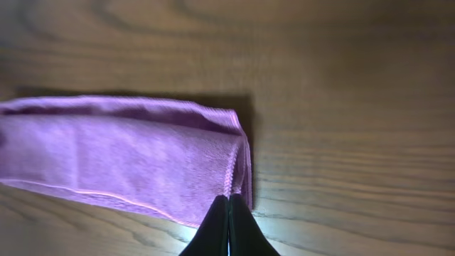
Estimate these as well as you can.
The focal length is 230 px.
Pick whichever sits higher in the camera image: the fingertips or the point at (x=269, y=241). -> the fingertips
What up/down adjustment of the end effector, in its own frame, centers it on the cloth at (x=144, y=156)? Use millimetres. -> down by 38
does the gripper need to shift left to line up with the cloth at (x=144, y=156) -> yes
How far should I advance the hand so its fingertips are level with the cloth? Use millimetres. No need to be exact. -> 105
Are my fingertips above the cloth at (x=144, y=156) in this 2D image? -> no
